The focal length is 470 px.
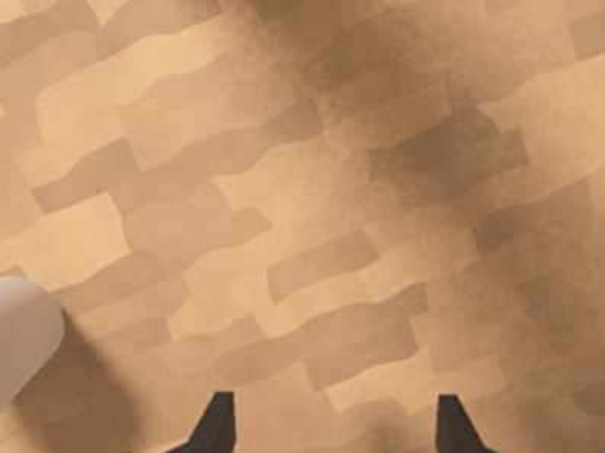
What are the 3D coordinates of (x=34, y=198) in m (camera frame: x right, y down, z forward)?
(-0.141, -0.015, 0.258)

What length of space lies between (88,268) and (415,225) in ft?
0.583

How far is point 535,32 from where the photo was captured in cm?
21.0

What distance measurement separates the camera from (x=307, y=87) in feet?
0.748

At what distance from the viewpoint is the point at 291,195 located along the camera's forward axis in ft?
0.791

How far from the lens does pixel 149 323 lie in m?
0.267

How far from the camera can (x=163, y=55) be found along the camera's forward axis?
0.233m

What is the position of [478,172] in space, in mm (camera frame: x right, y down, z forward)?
(87, -27, 227)

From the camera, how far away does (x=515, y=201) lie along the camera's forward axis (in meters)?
0.229

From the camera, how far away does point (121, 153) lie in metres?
0.247

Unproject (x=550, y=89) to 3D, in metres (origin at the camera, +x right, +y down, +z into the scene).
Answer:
(0.117, -0.065, 0.215)

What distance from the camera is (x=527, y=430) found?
0.841ft

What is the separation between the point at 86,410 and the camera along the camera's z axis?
0.285 m

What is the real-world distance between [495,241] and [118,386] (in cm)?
22.5

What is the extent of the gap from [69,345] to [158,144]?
128 millimetres
